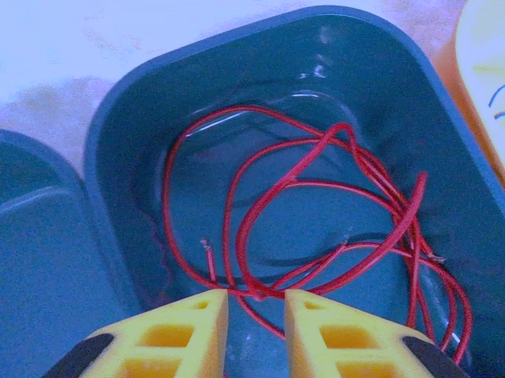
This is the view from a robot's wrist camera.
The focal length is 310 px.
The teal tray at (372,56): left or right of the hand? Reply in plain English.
I'm going with right.
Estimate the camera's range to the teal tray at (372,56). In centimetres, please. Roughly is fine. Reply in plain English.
Around 16 centimeters.
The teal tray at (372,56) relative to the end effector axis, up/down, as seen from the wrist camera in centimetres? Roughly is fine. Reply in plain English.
Offset is 5 centimeters up.
